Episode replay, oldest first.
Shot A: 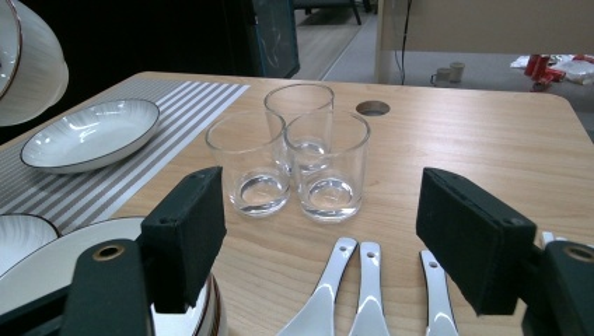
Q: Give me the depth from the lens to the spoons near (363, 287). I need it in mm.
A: 221 mm
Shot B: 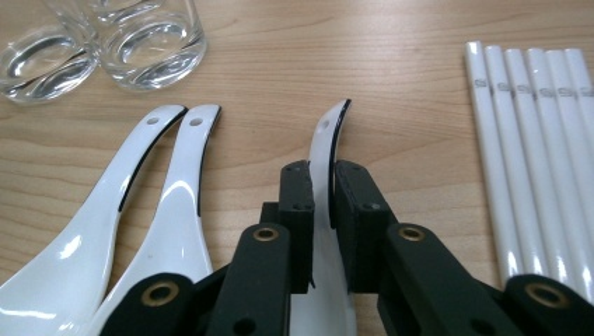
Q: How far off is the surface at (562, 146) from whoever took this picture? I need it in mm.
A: 120 mm
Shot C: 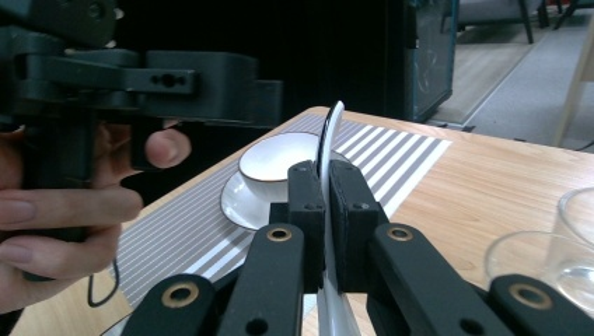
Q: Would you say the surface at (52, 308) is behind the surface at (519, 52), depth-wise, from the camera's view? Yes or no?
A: no
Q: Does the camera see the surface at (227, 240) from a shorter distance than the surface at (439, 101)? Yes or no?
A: yes
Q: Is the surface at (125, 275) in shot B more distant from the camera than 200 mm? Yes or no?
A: no
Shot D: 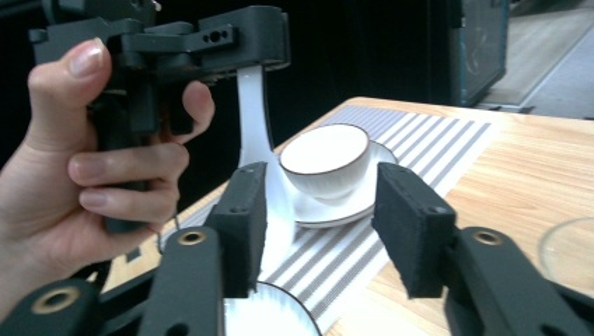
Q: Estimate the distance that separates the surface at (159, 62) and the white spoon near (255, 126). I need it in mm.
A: 54 mm
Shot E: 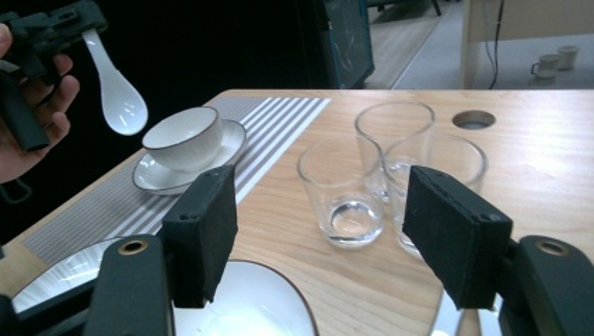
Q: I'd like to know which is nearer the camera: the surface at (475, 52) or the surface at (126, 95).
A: the surface at (126, 95)
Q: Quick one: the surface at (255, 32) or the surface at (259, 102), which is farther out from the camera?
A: the surface at (255, 32)
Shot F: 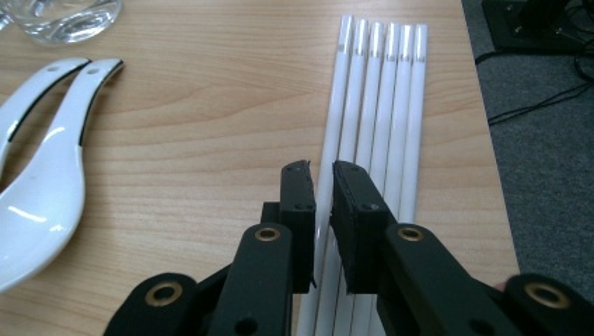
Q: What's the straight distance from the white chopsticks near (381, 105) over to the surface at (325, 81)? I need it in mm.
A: 35 mm
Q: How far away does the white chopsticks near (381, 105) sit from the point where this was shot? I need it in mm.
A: 148 mm
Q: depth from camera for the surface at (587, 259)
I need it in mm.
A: 741 mm
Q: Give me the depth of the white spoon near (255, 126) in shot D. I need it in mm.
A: 146 mm
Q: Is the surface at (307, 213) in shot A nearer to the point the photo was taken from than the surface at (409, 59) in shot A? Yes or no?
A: yes
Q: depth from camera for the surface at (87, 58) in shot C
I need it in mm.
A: 113 mm
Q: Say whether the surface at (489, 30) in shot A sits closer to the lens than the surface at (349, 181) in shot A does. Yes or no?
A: no
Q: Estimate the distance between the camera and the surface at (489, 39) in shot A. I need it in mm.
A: 1353 mm
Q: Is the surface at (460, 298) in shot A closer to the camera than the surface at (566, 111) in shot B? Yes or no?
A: no
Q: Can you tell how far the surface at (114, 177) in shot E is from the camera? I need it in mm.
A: 533 mm
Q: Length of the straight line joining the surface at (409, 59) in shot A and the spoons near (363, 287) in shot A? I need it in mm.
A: 2412 mm
